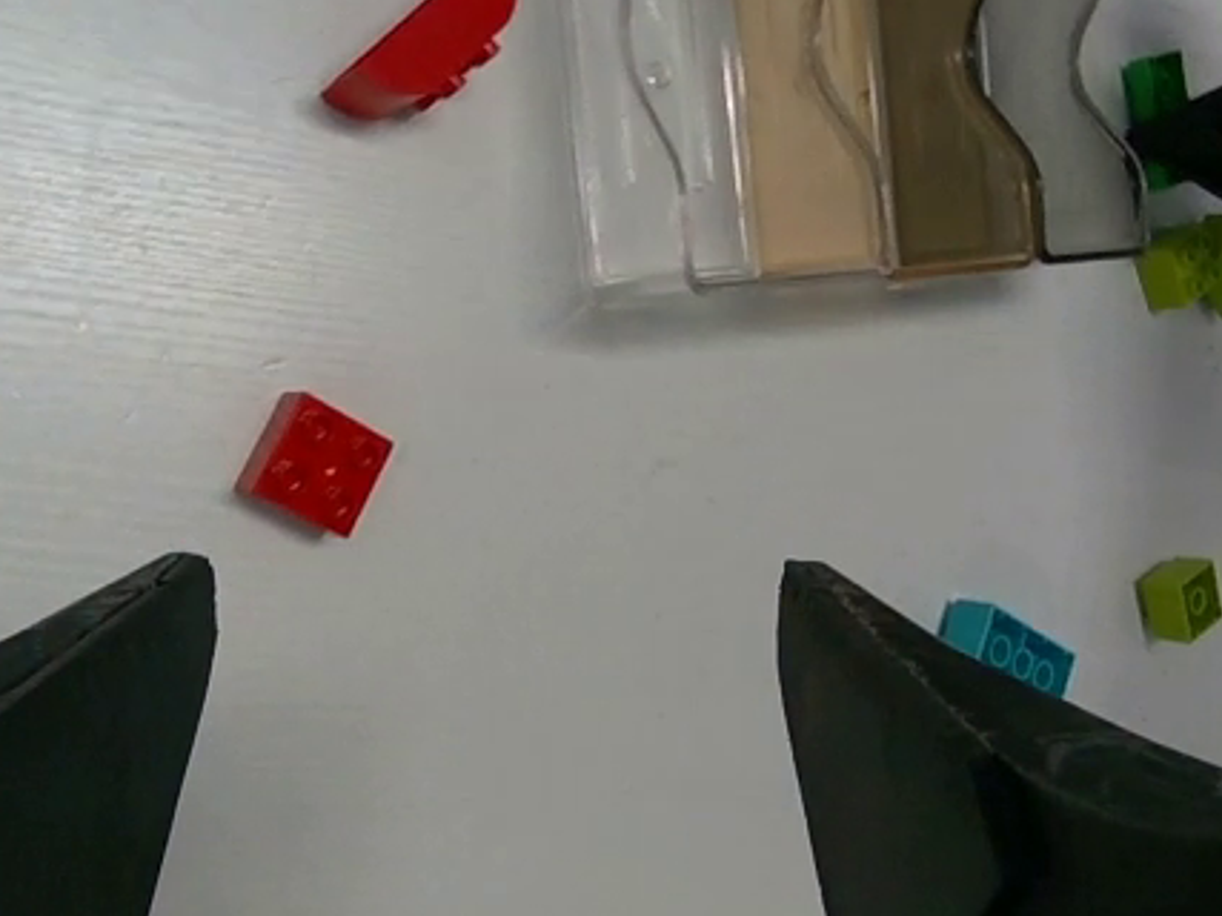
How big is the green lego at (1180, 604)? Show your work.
Physical size ≈ 3.8 cm
Edge pixels: (1172, 562), (1188, 641)
Size in the image = sqrt((1188 - 1172)^2 + (641 - 562)^2) = 81 px
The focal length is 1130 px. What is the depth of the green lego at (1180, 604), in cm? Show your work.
Depth = focal length * physical size / size in the image = 1130 * 3.8 / 81 = 53.0 cm
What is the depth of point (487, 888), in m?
0.369
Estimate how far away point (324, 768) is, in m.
0.339
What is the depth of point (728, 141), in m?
0.413
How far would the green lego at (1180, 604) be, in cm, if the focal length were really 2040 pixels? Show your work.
Depth = focal length * physical size / size in the image = 2040 * 3.8 / 81 = 95.7 cm
